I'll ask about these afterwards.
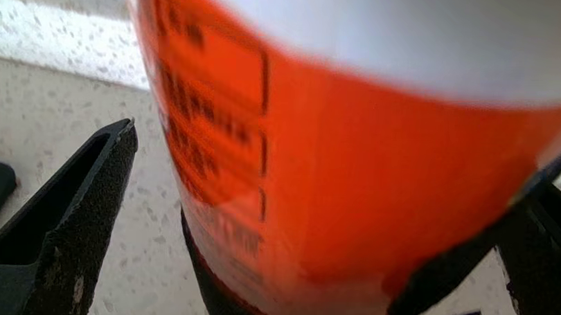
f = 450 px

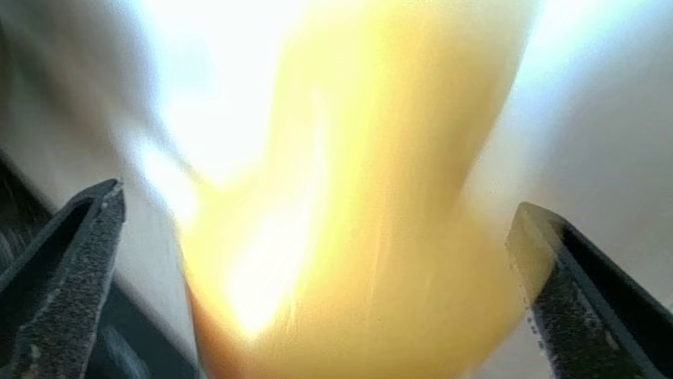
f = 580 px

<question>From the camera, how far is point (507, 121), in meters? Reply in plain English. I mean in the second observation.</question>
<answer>Around 0.169 metres.</answer>
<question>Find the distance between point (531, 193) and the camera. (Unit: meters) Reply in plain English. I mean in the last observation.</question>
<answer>Depth: 0.180 metres.</answer>
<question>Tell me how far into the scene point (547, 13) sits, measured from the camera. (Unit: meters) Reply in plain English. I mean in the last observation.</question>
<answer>Roughly 0.155 metres.</answer>
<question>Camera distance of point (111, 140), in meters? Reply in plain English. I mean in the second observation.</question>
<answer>The camera is 0.297 metres from point (111, 140).</answer>
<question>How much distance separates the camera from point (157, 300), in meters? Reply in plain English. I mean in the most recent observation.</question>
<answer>0.232 metres from the camera.</answer>
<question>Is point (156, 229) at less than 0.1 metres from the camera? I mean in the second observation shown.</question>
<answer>No.</answer>
